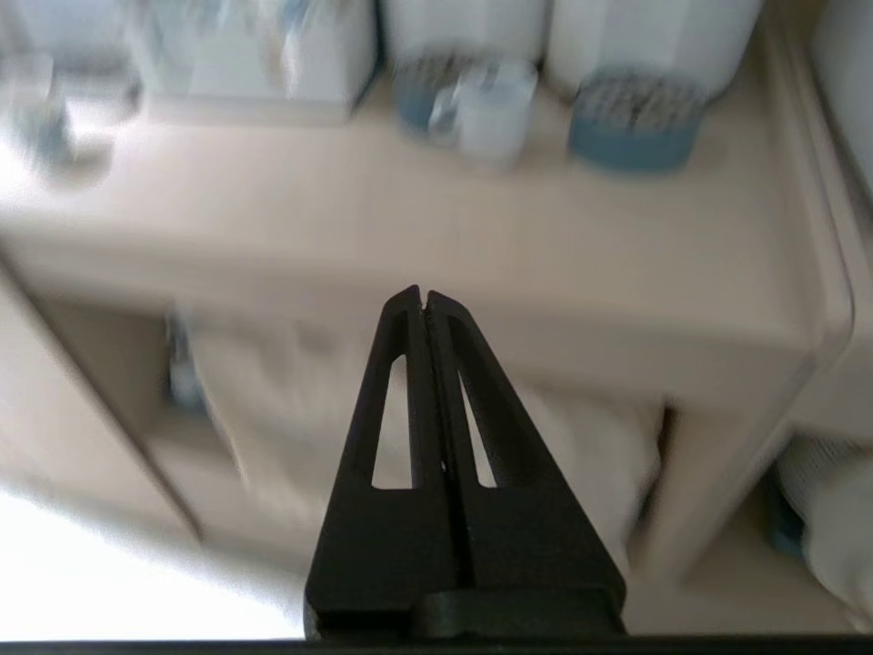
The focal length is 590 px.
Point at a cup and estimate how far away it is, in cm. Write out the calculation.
Pixel: (478, 121)
Endpoints: (470, 157), (497, 61)
Size in the image = √((497 − 470)² + (157 − 61)²) = 100 px
Real size ≈ 10.0 cm
Distance = focal length × real size ÷ size in the image = 590 × 10.0 ÷ 100 = 59.0 cm
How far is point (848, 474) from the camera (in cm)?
64.6
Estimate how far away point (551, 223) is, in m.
0.522
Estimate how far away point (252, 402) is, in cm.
90.7
